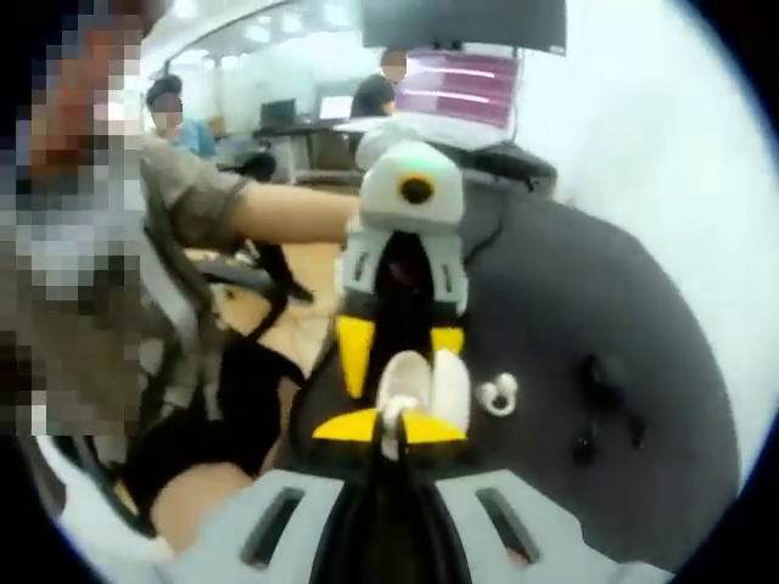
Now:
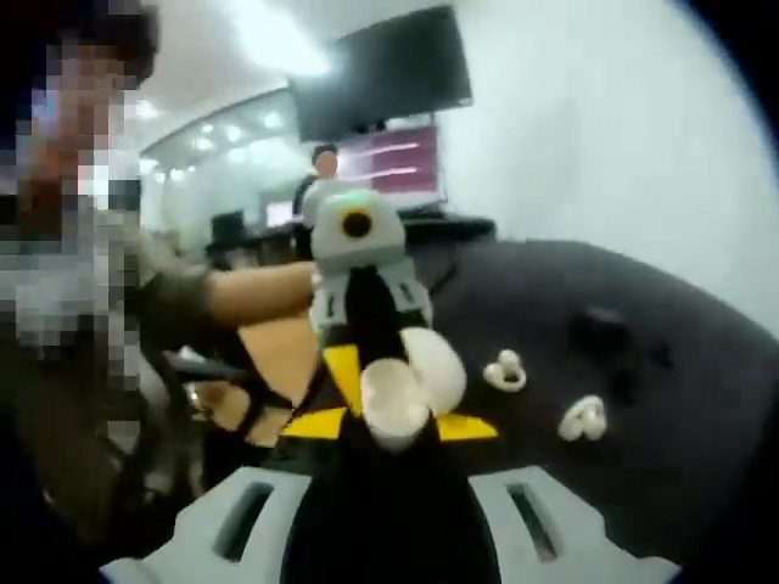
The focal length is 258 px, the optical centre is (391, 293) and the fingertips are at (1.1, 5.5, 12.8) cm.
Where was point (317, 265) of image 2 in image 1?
[359, 212]
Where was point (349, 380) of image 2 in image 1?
[357, 363]
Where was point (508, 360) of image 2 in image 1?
[504, 384]
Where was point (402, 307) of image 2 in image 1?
[440, 294]
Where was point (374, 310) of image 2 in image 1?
[408, 287]
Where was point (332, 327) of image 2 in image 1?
[356, 293]
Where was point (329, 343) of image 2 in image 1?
[346, 311]
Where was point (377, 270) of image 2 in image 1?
[423, 241]
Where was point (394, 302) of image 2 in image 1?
[434, 285]
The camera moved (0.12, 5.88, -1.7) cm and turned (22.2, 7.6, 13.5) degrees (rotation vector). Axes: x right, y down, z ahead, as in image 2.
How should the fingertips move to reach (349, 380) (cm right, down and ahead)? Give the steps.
In image 1: (357, 363)
Lens distortion: small
With the camera's turn undone = (357, 363) rotated by (-22.2, -7.6, -13.5) degrees = (345, 506)
Parallax in y = 506 - 380 = 126 px
Pixels from centre = 506 - 293 = 213 px
Depth = (focal length × move down - pixels from centre × move ahead) / parallax = (258 × 5.88 - 213 × (-1.7)) / 126 = (1517.04 - (-362.1)) / 126 = 1879.14 / 126 = 14.9 cm
Right of the camera ≈ -2.5 cm
Down from the camera ≈ 5.3 cm
From the fingertips = (right, down, depth) - fingertips = (-2.5, 5.3, 14.9) - (1.1, 5.5, 12.8) = (-3.6, -0.2, 2.1) cm
Is that point where the fingertips would close? no
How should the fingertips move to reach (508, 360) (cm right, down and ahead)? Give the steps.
In image 1: (504, 384)
Lens distortion: significant, but it mostly cancels in the depth
With the camera's turn undone = (504, 384) rotated by (-22.2, -7.6, -13.5) degrees = (518, 477)
Parallax in y = 477 - 360 = 117 px
Pixels from centre = 477 - 293 = 184 px
Depth = (focal length × move down - pixels from centre × move ahead) / parallax = (258 × 5.88 - 184 × (-1.7)) / 117 = (1517.04 - (-312.8)) / 117 = 1829.84 / 117 = 15.6 cm
Right of the camera ≈ 7.8 cm
Down from the camera ≈ 4.5 cm
From the fingertips = (right, down, depth) - fingertips = (7.8, 4.5, 15.6) - (1.1, 5.5, 12.8) = (6.7, -1.0, 2.8) cm
Is that point where the fingertips would close? no
